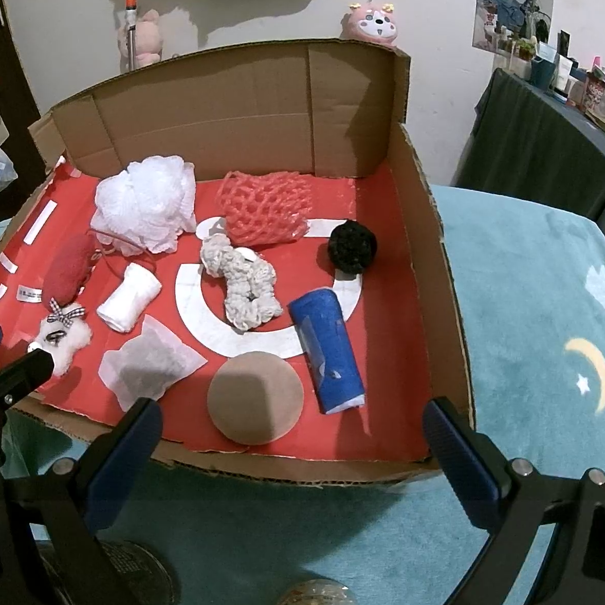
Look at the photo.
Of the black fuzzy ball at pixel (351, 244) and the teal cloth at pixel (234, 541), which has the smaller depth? The teal cloth.
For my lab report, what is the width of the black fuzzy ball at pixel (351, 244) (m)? Approx. 0.033m.
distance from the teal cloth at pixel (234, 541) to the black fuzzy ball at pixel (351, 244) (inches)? Approx. 7.7in.
